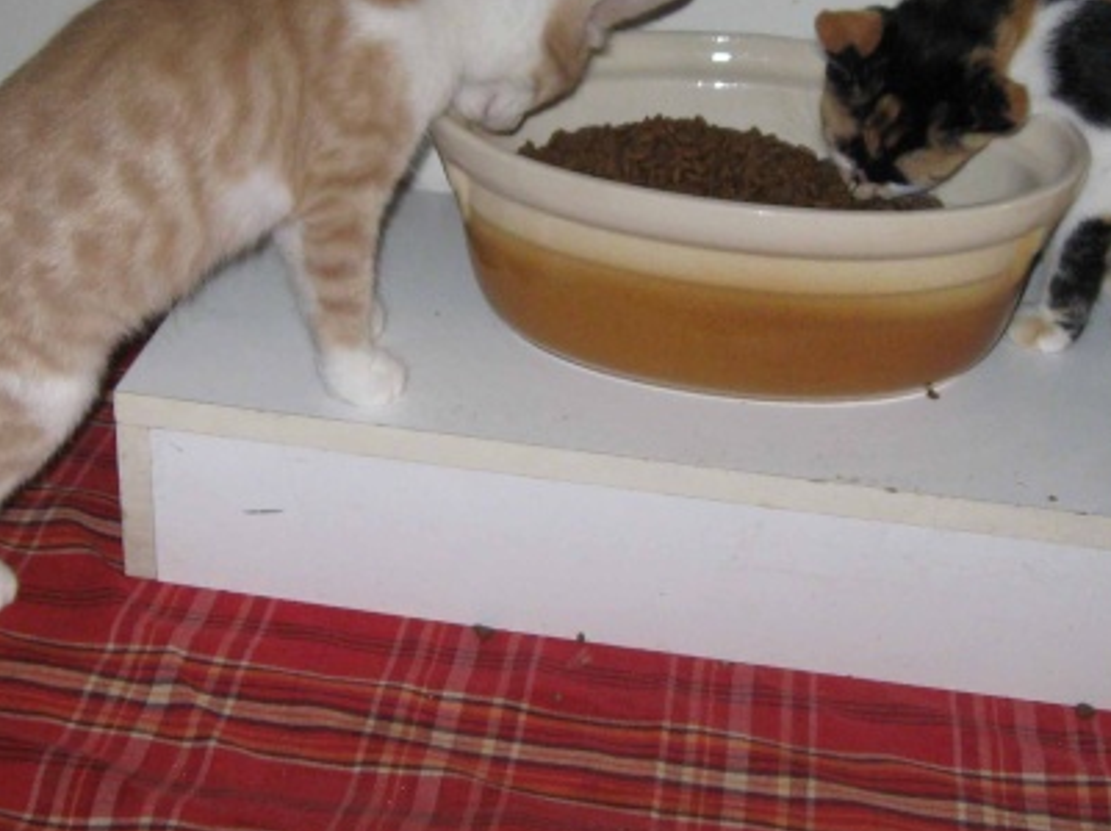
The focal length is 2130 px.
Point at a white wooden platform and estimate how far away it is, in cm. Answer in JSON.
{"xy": [760, 502], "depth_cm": 95.8}
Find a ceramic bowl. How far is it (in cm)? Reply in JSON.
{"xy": [752, 253], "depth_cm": 94.5}
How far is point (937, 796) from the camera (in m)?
0.94
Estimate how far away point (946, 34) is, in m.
1.02
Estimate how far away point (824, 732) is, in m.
0.96
